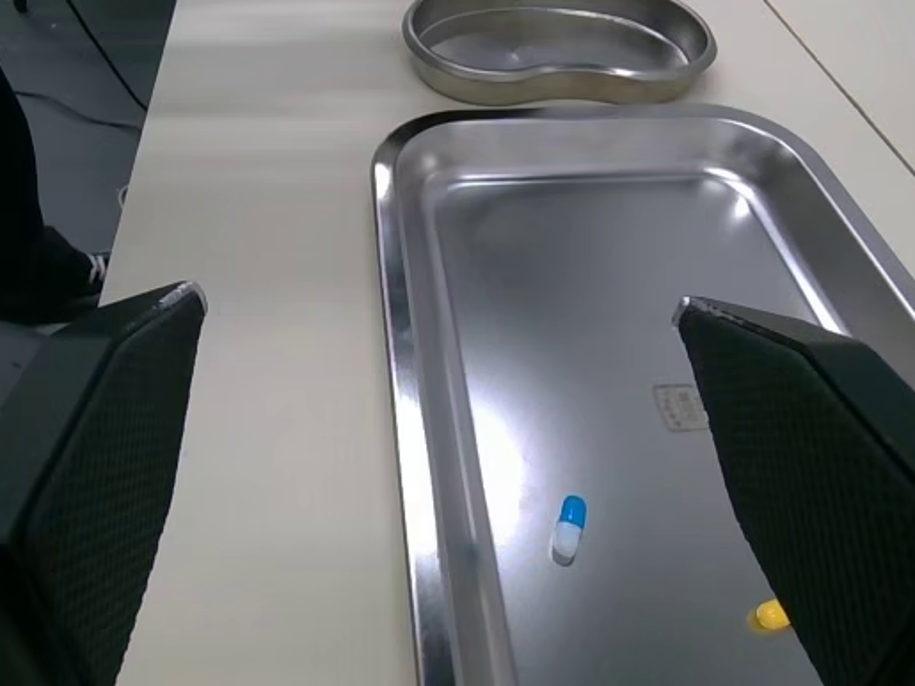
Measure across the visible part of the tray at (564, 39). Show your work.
Actual size ≈ 17.7 cm
Edge pixels: (405, 39), (713, 39)
Apparent size = 713 - 405 = 308 px
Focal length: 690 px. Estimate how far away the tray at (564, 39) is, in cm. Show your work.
Depth = focal length * actual size / apparent size = 690 * 17.7 / 308 = 39.7 cm
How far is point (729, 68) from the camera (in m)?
0.408
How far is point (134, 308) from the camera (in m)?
0.086
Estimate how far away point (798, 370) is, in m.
0.074
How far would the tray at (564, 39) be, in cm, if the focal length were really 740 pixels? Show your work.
Depth = focal length * actual size / apparent size = 740 * 17.7 / 308 = 42.5 cm
